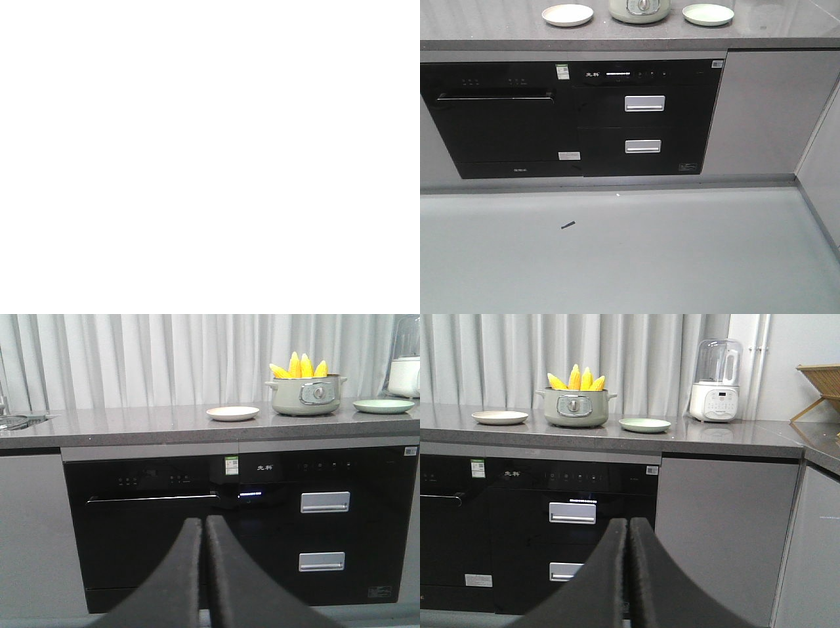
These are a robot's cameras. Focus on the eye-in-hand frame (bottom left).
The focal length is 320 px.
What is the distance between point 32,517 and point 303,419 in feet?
3.23

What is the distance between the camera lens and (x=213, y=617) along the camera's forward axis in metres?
0.09

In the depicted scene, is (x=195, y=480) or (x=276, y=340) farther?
(x=276, y=340)

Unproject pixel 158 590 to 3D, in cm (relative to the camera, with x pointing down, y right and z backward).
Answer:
(3.0, -1.0, -7.2)

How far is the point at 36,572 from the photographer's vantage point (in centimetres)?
117.8

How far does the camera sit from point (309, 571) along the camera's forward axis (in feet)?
3.96

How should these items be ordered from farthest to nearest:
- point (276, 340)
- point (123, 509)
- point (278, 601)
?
point (276, 340) > point (123, 509) > point (278, 601)

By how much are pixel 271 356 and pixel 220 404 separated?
1.122ft

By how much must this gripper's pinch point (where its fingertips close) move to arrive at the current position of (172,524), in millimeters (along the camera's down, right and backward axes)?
(204, -104, -986)

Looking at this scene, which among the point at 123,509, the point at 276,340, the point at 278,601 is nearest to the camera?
the point at 278,601

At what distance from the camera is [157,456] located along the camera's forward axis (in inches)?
40.87

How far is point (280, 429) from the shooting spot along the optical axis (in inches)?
41.16

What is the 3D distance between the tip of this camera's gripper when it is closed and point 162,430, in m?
0.97

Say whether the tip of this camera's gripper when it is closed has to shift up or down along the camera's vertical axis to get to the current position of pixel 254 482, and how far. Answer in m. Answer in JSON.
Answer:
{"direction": "down", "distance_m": 0.063}

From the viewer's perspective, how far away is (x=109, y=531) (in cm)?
111.8

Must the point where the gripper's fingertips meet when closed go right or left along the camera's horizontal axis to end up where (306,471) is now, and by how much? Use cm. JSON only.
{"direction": "right", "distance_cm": 35.1}

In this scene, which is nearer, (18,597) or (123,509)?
(123,509)

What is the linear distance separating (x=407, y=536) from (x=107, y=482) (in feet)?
3.48

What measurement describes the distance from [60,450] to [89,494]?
0.17 metres

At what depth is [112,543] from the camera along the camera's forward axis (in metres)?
1.13

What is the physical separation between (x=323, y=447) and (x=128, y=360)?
1.04m

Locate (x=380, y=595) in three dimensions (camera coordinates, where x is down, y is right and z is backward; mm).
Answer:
(532, 673, -1237)

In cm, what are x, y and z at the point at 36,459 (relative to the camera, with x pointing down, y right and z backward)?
(1.4, -53.5, -105.2)

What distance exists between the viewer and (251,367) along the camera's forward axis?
62.99 inches

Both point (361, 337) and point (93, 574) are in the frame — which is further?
point (361, 337)

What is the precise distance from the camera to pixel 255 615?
6.1cm

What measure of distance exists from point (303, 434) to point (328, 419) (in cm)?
12.9
